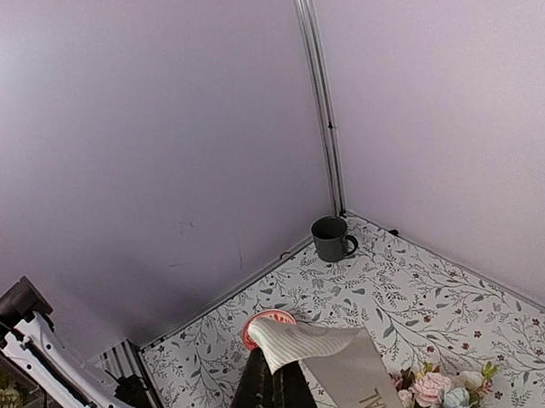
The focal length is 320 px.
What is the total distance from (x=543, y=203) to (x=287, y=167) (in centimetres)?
61.8

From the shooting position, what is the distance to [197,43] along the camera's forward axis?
585 mm

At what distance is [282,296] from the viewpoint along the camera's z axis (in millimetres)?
750

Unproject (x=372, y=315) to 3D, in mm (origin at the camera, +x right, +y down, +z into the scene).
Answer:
(216, 243, 641)

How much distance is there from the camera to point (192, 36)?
1.883 feet

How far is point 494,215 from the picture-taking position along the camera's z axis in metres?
0.56

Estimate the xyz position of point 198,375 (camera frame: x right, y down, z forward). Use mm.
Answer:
(-158, 369, 605)

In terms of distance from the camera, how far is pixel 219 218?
76.9cm

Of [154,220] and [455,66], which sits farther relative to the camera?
[154,220]

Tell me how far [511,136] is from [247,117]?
56.1 cm

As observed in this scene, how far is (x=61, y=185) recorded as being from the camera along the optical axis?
20.63 inches

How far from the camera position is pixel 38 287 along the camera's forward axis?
1.795ft

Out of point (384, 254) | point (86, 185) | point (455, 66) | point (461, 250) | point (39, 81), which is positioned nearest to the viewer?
point (39, 81)

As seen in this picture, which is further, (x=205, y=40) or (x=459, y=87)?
(x=205, y=40)

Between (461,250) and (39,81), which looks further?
(461,250)

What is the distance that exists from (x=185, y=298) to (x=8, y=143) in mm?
559

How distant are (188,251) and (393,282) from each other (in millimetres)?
494

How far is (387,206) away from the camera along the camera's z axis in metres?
0.83

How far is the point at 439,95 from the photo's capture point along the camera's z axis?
1.789 ft

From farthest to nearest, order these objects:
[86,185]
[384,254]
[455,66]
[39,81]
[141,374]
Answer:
[384,254]
[141,374]
[86,185]
[455,66]
[39,81]

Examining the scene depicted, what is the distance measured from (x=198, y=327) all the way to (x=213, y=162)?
0.40m

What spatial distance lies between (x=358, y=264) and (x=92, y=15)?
807 millimetres

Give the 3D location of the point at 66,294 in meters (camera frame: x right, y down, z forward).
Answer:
(-0.459, 0.204, 0.591)
